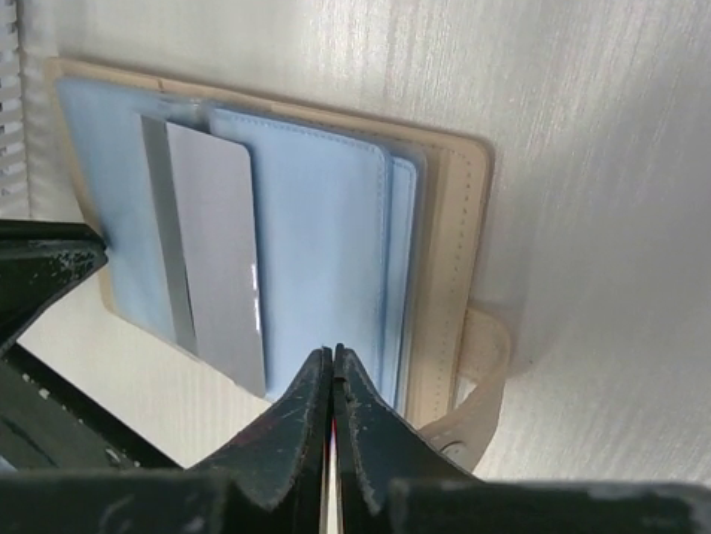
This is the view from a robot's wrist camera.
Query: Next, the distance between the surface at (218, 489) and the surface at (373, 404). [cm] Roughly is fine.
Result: It comes to 7 cm.
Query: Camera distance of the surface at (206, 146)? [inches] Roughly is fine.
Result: That's 6 in.
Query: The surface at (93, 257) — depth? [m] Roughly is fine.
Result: The camera is 0.22 m from the surface at (93, 257).
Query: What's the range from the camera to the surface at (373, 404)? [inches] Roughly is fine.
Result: Approximately 4 in.
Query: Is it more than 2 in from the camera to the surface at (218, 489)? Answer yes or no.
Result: No.
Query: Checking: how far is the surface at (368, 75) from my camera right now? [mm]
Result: 134 mm or so.
